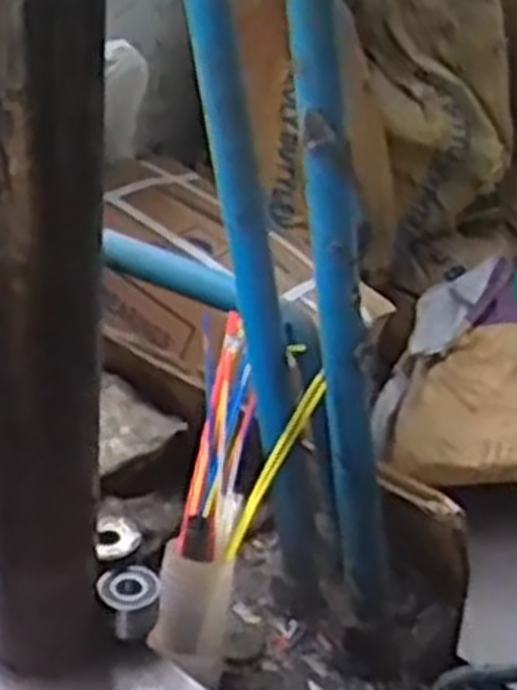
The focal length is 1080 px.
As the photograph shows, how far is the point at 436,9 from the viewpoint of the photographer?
147.6 centimetres

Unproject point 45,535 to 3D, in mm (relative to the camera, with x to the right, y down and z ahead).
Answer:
(-107, 95, 551)

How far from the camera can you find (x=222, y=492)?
690mm

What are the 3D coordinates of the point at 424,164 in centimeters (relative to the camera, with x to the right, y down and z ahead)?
(24.3, -26.3, 155.5)

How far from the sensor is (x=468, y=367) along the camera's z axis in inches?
58.52

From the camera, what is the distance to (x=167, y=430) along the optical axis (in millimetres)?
848

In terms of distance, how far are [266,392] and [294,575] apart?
139mm

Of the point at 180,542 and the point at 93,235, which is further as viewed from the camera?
the point at 180,542

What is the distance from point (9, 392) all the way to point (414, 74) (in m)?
1.155

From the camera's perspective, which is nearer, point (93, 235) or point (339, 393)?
point (93, 235)

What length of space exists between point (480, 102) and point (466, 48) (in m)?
0.090

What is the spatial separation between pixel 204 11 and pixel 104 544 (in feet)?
1.015

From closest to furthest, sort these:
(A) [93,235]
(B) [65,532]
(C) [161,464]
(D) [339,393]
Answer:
(A) [93,235] < (B) [65,532] < (D) [339,393] < (C) [161,464]

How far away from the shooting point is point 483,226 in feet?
5.543

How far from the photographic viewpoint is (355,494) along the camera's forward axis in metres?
0.670

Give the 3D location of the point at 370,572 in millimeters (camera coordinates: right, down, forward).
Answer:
(71, 144, 695)

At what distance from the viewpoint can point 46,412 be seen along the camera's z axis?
20.15 inches

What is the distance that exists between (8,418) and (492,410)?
101.1 cm

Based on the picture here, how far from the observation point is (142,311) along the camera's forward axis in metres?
1.147

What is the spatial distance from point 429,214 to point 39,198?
122.0 centimetres

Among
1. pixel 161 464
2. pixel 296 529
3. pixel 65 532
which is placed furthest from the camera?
pixel 161 464

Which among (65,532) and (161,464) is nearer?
(65,532)

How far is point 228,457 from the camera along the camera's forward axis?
68.7 cm
